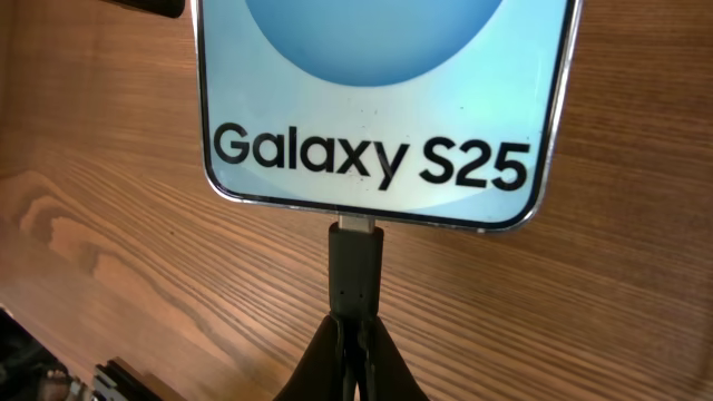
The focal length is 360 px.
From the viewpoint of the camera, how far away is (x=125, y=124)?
0.43m

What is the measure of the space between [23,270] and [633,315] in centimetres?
75.1

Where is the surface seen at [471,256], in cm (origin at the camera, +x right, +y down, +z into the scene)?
(8.0, 3.9, 24.3)

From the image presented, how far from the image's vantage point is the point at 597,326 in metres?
0.21

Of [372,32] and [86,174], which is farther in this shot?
[86,174]

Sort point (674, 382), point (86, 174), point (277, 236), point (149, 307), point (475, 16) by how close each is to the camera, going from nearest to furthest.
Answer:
1. point (475, 16)
2. point (674, 382)
3. point (277, 236)
4. point (149, 307)
5. point (86, 174)

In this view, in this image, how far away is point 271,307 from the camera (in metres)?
0.32

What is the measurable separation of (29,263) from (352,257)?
674 mm

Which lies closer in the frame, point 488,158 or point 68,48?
point 488,158

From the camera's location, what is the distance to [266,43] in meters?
0.07

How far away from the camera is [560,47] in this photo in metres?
0.06

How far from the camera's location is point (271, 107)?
0.07 m

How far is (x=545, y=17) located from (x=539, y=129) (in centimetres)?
1.9

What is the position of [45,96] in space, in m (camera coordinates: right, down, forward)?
(-0.457, -0.153, 0.531)

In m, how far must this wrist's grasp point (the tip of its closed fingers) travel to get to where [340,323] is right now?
0.01

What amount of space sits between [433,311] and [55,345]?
1.803 ft

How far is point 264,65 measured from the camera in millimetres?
72

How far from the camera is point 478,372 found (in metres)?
0.24

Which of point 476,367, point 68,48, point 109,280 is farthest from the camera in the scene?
point 68,48

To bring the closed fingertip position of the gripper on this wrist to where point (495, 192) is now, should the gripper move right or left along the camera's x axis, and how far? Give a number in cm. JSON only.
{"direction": "right", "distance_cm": 2.7}

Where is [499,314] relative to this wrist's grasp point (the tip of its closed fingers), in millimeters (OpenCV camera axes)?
(96, 40, 139)

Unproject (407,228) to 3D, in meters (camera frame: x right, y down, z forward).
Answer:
(0.040, 0.021, 0.265)

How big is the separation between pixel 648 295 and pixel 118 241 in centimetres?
50.6

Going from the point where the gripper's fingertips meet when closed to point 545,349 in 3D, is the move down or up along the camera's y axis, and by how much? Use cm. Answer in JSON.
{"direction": "down", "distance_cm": 5.8}

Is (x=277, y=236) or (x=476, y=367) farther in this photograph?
(x=277, y=236)

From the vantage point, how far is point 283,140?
7.5 centimetres

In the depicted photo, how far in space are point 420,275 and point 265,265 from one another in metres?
0.14
